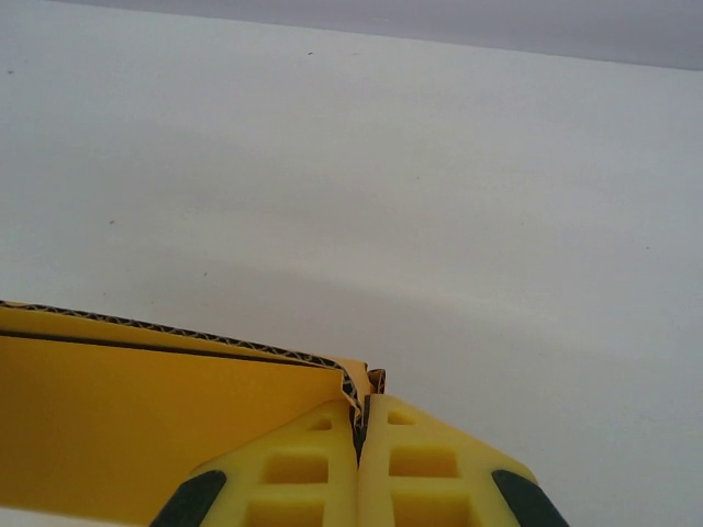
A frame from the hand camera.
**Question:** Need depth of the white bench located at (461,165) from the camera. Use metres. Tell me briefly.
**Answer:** It's roughly 0.317m from the lens.

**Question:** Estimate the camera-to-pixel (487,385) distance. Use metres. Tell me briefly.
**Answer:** Around 0.215m.

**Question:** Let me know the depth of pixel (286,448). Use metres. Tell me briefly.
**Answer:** Maybe 0.070m.

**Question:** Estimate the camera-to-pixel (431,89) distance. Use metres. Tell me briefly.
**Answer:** Close to 0.381m.

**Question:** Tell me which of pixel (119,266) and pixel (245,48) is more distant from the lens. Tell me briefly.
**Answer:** Pixel (245,48) lies farther out.

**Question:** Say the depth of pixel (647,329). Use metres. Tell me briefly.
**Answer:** Pixel (647,329) sits about 0.230m away.

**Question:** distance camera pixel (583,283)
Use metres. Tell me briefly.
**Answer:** It's about 0.250m away.

